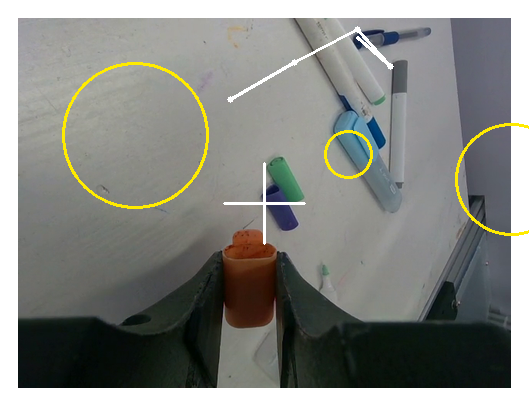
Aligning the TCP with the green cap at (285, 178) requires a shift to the right.
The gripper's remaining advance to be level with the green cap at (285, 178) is 58 millimetres.
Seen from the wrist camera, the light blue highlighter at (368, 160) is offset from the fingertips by 89 millimetres right.
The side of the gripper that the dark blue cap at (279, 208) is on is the right.
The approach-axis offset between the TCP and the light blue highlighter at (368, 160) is 108 millimetres.
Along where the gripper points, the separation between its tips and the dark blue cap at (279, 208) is 44 millimetres.
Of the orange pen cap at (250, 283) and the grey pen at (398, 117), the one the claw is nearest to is the orange pen cap.
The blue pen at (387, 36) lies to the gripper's right.
